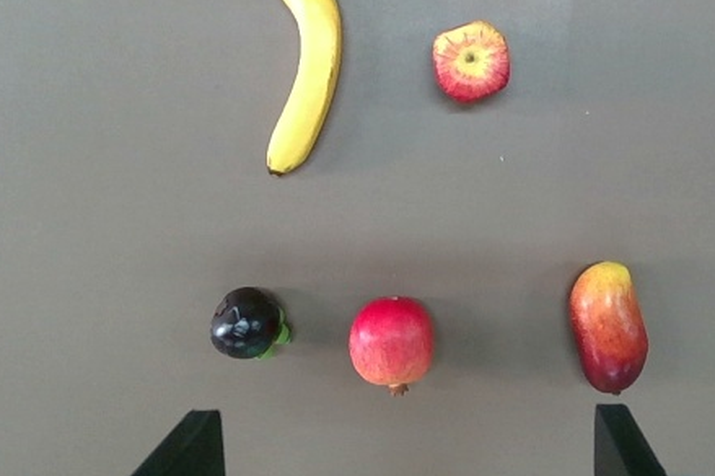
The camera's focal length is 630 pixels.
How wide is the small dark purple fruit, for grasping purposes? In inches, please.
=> ~2.5 inches.
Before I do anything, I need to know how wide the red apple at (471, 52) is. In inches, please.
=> ~2.4 inches.
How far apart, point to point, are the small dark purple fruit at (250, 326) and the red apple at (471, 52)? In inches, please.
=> ~11.8 inches.
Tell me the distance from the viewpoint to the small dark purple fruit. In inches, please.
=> ~21.5 inches.
